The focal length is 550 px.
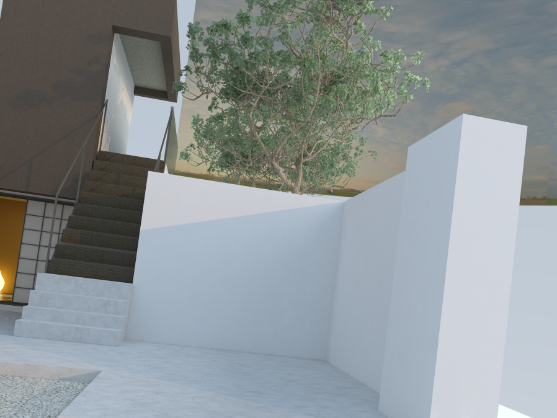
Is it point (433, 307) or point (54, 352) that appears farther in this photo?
point (54, 352)

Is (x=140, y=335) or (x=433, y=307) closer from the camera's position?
(x=433, y=307)

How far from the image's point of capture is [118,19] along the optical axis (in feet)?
32.1

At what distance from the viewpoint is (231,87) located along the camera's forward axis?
9761 mm

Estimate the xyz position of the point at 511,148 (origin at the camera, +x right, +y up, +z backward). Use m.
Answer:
(1.61, 0.42, -3.82)

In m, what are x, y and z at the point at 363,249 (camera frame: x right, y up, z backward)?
(1.02, -0.49, -6.54)

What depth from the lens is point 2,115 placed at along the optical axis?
9.28m

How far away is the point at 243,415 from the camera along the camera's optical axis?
3.68 m

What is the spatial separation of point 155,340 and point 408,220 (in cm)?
413

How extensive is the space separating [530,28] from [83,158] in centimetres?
1706

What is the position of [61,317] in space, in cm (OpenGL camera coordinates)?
(-258, -130, -648)

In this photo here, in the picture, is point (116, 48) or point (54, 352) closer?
point (54, 352)

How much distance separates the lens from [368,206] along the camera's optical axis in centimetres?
659

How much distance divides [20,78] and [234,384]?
7.04 metres

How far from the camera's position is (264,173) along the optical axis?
54.6 feet

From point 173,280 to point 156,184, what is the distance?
1.30 m

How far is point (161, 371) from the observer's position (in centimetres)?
505

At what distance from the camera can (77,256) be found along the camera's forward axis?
7533 millimetres

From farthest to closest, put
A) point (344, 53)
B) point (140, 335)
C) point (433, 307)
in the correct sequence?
point (344, 53), point (140, 335), point (433, 307)

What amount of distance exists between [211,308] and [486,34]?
57.1 feet

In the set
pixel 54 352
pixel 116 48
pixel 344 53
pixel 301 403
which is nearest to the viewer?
pixel 301 403

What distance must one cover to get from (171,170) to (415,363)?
8.98 metres

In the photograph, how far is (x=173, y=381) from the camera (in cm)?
461
